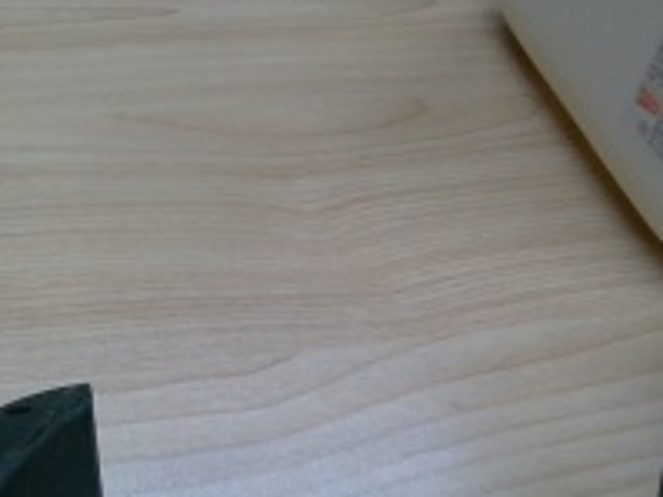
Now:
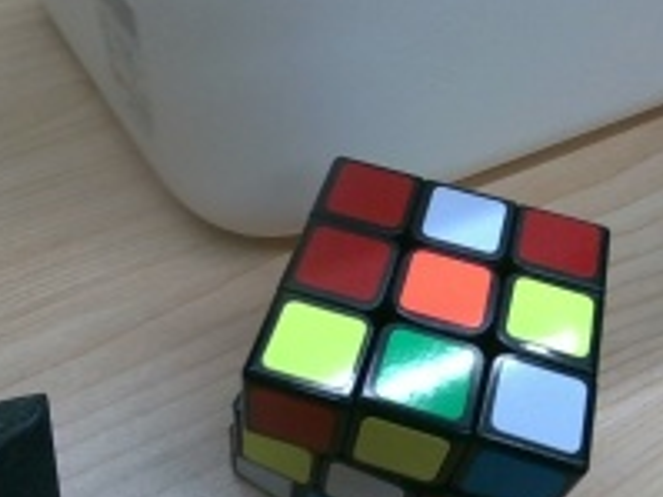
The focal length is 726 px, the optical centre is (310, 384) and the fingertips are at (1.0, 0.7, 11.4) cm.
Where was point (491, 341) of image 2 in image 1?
out of view
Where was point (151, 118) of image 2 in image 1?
out of view
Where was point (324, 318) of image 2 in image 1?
out of view
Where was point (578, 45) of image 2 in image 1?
out of view
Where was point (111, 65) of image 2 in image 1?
[642, 88]
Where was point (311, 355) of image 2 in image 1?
out of view
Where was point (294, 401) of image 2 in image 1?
out of view
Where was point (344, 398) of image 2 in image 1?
out of view
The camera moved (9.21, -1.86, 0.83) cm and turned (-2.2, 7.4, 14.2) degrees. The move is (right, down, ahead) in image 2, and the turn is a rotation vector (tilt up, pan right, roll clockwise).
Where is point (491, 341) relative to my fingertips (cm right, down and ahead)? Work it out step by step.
Match in image 1: out of view, so can't triangulate
Depth by eye ≈ 12.2 cm
Right of the camera = (x - centre x) * depth / focal length = (491 - 310) * 12.2 / 726 = 3.0 cm
Down from the camera = (y - centre y) * depth / focal length = (341 - 384) * 12.2 / 726 = -0.7 cm
Offset = (right, down, depth) - fingertips = (3.0, -0.7, 12.2) - (1.0, 0.7, 11.4) = (2.0, -1.4, 0.8) cm
Between the fingers? maybe
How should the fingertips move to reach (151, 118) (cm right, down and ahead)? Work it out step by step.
Match in image 1: out of view, so can't triangulate
Depth by eye ≈ 17.8 cm
Right of the camera = (x - centre x) * depth / focal length = (151 - 310) * 17.8 / 726 = -3.9 cm
Down from the camera = (y - centre y) * depth / focal length = (118 - 384) * 17.8 / 726 = -6.5 cm
Offset = (right, down, depth) - fingertips = (-3.9, -6.5, 17.8) - (1.0, 0.7, 11.4) = (-4.9, -7.2, 6.4) cm
Between the fingers? no
